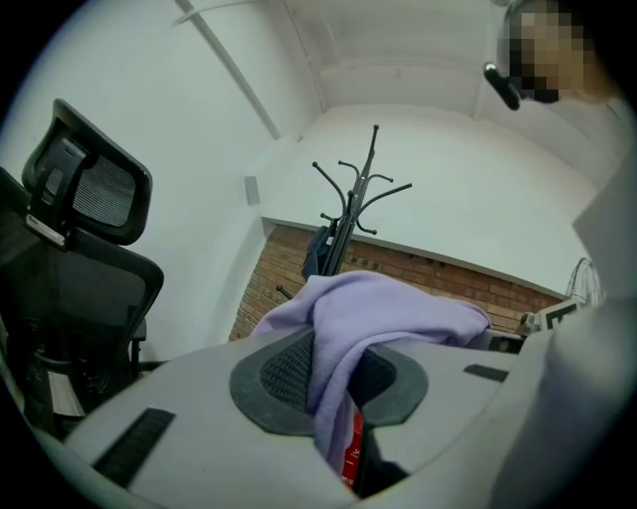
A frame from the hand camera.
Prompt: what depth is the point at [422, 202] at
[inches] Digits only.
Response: 28.6

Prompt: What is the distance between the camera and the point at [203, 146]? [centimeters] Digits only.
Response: 66.5

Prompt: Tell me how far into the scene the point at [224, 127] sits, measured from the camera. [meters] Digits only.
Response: 0.723

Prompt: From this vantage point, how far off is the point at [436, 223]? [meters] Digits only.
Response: 0.666

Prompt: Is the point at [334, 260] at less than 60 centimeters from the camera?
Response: yes

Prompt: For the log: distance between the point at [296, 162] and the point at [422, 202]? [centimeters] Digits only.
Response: 104.2

